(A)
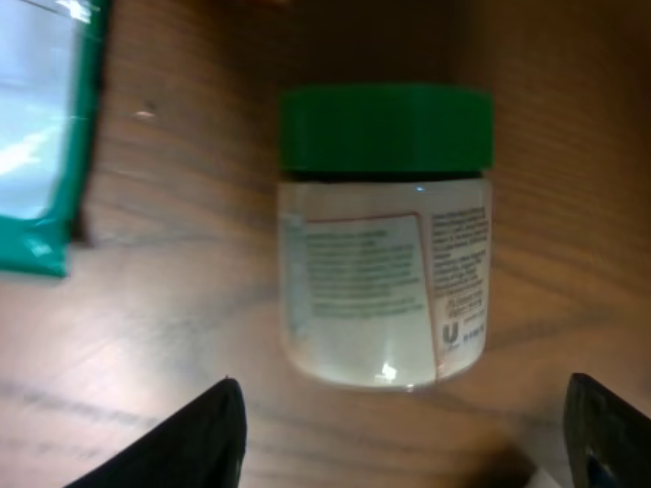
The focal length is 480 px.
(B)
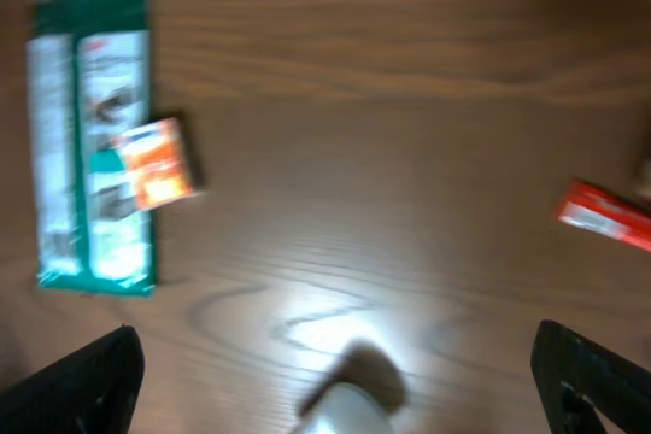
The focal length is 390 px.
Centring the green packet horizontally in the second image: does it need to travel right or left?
Right.
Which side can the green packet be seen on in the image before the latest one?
Left.
